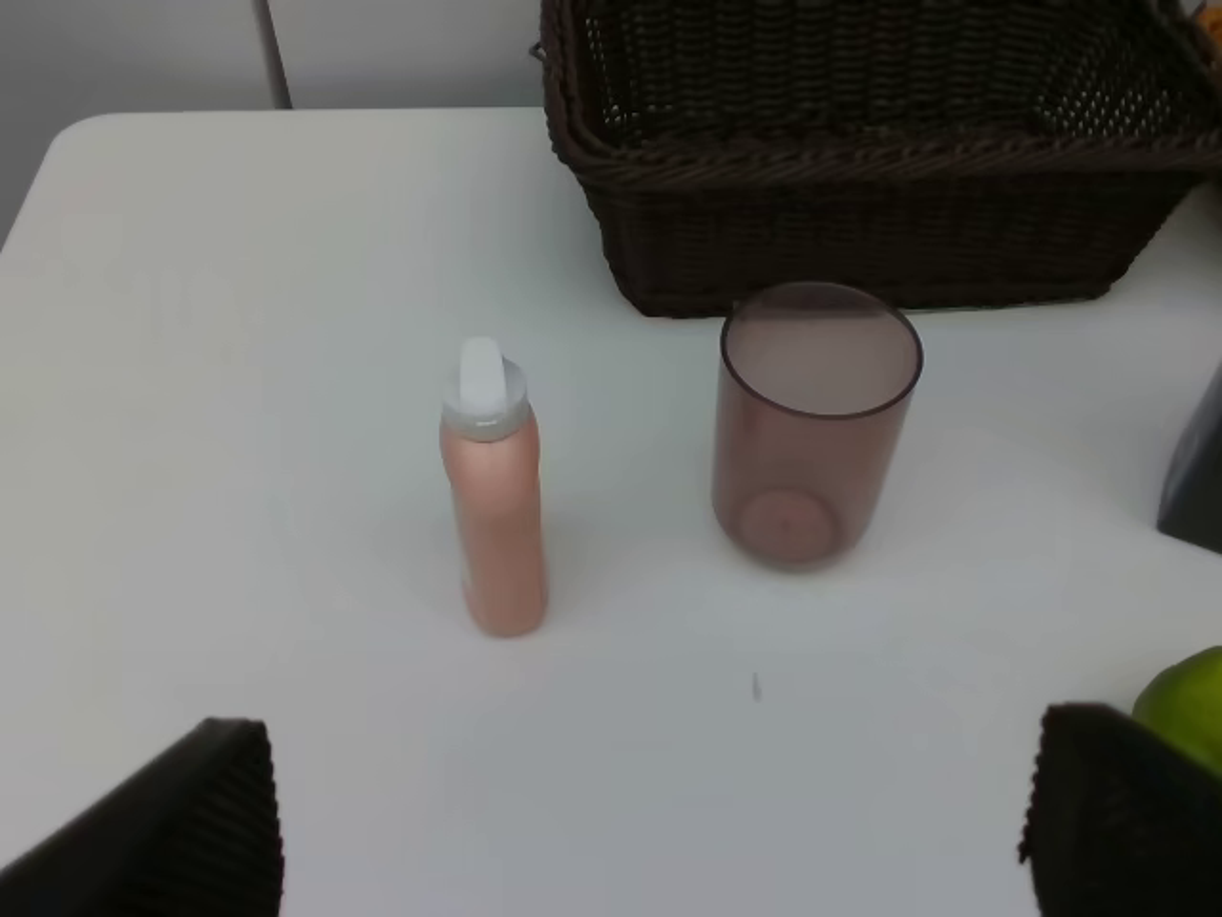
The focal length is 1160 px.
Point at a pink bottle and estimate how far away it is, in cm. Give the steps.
Pixel: (493, 497)
Endpoints: (452, 491), (539, 482)
Apparent span = √((539 − 452)² + (491 − 482)²) = 87 px
Physical span ≈ 2.9 cm
Distance = focal length × physical span ÷ apparent span = 1160 × 2.9 ÷ 87 = 38.7 cm
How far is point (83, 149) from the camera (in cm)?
64.3
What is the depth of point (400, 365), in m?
0.536
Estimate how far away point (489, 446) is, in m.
0.374
